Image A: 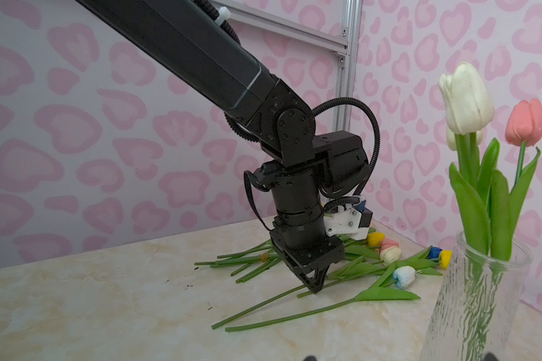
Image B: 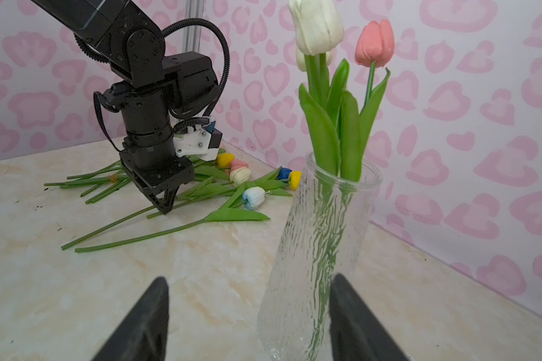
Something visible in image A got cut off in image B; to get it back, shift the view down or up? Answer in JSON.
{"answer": "up"}
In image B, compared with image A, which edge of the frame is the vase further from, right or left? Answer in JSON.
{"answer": "right"}
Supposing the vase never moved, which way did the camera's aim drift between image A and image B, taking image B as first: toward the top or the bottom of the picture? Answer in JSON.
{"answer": "the top"}
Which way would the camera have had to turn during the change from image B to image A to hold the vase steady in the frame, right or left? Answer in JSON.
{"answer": "right"}
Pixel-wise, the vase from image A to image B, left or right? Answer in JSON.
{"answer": "left"}
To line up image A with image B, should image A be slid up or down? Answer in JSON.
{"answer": "up"}
